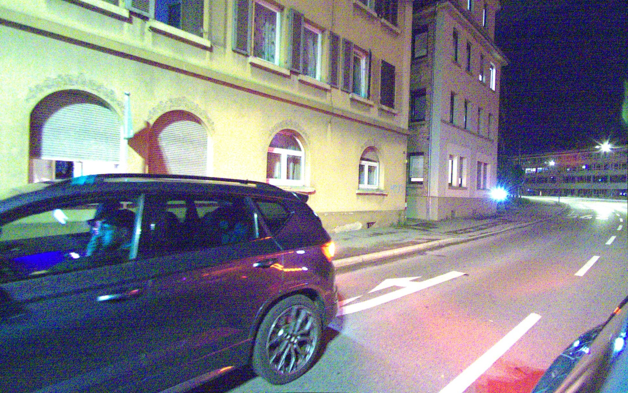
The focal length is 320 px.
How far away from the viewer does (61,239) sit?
9.22 feet

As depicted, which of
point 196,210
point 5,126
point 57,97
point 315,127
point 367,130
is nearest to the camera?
point 196,210

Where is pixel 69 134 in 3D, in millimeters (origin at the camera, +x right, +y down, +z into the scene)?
(-4311, -1008, 5833)

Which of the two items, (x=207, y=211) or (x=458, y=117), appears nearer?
(x=207, y=211)

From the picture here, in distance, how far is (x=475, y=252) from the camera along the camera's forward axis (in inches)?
321

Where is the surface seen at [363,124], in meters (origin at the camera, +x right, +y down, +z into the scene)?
(1.91, -2.33, 11.53)

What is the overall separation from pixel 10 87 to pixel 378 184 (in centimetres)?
1065

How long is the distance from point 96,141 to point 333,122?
21.3 ft

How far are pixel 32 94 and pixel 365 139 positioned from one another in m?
9.03

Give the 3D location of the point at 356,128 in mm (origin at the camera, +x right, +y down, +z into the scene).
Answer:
(1605, -2130, 11195)

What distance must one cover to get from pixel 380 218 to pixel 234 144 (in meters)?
6.63

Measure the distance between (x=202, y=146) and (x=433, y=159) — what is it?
12.0 meters

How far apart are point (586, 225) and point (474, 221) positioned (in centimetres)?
517

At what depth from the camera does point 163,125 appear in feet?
22.8

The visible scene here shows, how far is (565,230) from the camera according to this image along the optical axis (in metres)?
13.1

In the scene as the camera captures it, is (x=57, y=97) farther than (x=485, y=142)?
No

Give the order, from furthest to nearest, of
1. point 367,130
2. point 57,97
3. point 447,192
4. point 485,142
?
point 485,142, point 447,192, point 367,130, point 57,97

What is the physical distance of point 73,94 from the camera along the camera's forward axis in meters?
5.85

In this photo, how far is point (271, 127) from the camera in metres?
8.68

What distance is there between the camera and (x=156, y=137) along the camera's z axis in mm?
6843

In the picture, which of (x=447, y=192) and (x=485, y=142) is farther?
(x=485, y=142)

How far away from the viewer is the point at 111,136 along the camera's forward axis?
6.27 meters

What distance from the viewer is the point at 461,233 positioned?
11.7m
